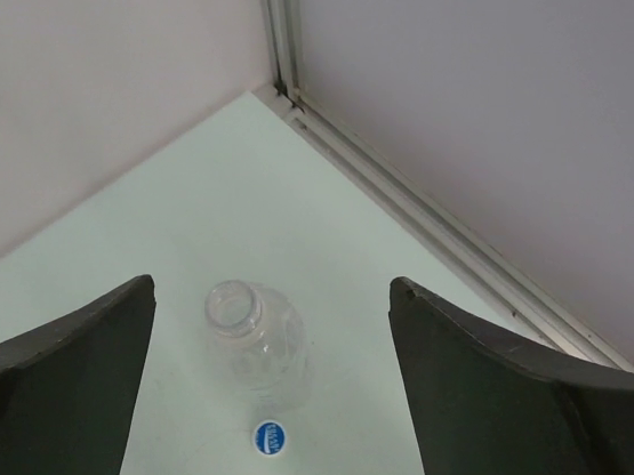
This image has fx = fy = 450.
1. Along the approach axis, how far is the loose blue cap ahead of the jaws? (Unit: cm) No need to be exact.
2 cm
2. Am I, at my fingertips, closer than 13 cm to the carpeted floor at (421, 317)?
Not visible
